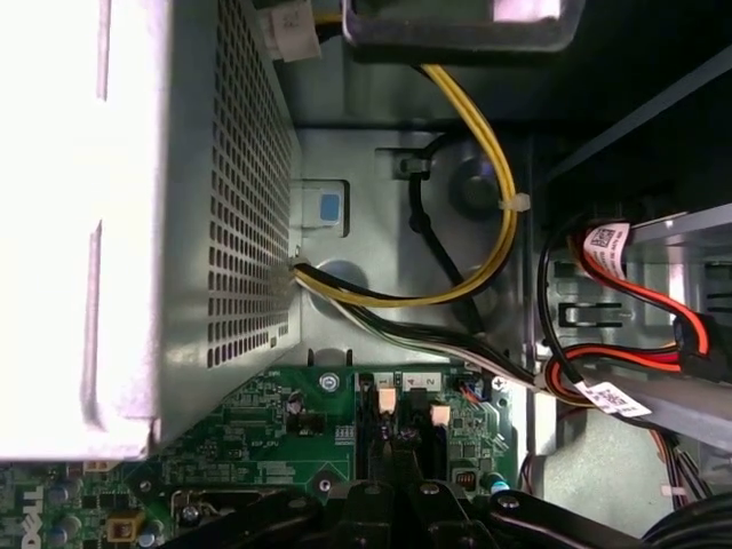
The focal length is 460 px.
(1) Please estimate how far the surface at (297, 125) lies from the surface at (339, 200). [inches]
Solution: I get 1.6 in.
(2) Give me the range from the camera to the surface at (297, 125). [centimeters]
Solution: 20.8 cm.
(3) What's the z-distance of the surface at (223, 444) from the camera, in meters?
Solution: Depth: 0.191 m.
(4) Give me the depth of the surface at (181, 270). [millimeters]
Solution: The surface at (181, 270) sits about 60 mm away.
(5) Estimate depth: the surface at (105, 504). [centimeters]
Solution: Roughly 18.8 cm.
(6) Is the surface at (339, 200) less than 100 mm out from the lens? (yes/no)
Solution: no
